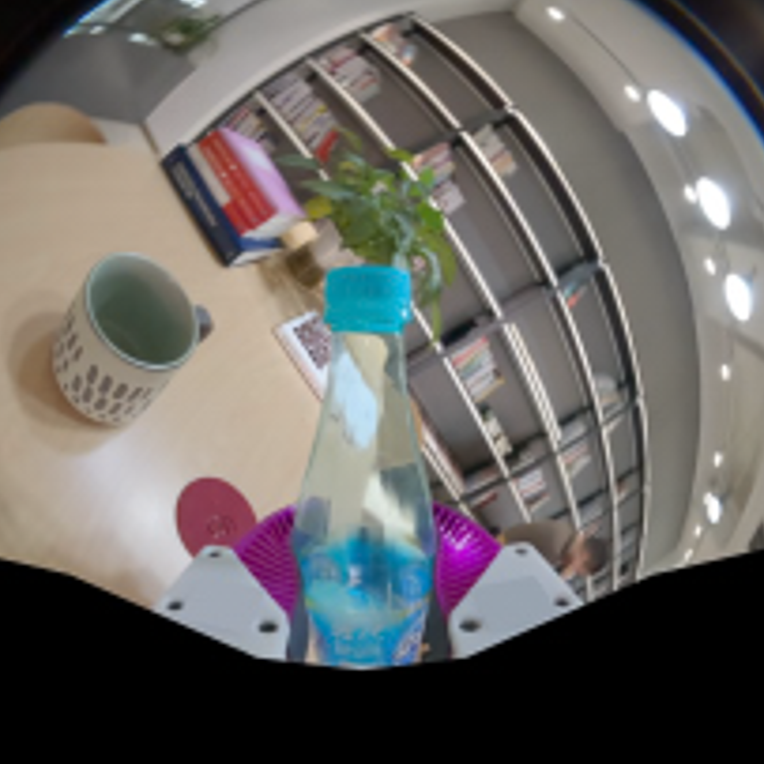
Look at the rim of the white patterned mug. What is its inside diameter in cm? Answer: 8.9
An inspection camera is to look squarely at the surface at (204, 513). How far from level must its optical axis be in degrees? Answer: 88
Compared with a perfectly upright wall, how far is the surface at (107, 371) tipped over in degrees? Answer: 4
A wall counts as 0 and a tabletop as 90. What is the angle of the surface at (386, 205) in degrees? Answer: 57
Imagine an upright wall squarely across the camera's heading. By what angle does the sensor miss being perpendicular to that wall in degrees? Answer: 74
